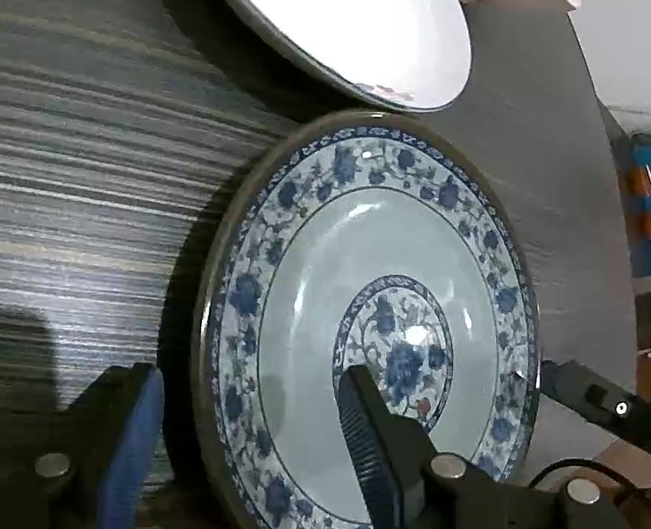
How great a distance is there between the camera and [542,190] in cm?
33.1

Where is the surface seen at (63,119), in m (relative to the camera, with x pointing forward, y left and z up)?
(0.125, 0.080, 0.045)

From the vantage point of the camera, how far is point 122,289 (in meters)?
0.130

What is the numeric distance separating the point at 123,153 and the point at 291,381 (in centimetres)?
9.2

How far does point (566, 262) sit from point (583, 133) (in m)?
0.202

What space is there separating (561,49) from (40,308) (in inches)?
23.12

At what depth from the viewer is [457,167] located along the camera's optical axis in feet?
0.701

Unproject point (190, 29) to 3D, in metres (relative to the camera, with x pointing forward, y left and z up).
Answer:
(0.159, 0.050, 0.090)

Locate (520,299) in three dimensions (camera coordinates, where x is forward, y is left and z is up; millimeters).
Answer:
(234, -103, -19)

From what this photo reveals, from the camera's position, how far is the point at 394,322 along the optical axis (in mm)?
189

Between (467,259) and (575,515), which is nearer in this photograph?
(575,515)

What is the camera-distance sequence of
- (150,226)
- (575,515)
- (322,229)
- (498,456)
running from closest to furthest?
1. (575,515)
2. (150,226)
3. (322,229)
4. (498,456)

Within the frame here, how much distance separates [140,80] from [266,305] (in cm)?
8.8

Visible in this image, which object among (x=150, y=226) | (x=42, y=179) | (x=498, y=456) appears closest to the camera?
(x=42, y=179)

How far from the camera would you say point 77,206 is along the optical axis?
12.4 centimetres

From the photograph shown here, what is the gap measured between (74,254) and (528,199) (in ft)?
0.944

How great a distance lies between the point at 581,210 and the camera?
392 mm

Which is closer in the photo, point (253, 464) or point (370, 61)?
point (253, 464)

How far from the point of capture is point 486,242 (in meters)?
0.227

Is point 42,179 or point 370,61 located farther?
point 370,61

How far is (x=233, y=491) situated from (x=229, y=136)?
0.387ft

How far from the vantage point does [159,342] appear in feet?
0.443

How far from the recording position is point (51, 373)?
113 mm
